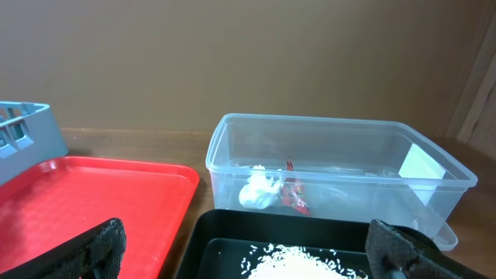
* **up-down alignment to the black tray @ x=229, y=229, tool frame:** 16.7 cm down
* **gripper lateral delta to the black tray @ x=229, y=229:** 2.1 cm to the left
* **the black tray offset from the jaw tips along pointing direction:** 17.1 cm
